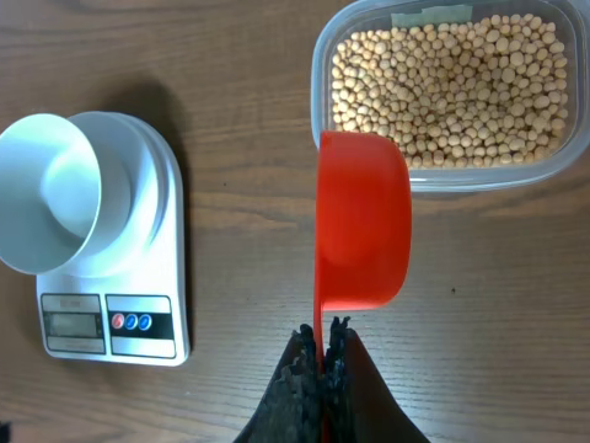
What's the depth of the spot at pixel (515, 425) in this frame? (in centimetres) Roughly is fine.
27 cm
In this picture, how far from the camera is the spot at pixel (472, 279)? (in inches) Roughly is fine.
11 in
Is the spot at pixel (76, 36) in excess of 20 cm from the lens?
Yes
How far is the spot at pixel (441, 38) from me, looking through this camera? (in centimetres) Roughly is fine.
25 cm
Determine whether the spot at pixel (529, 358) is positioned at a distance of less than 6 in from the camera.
No
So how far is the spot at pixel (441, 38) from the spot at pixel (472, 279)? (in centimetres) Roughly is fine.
17 cm
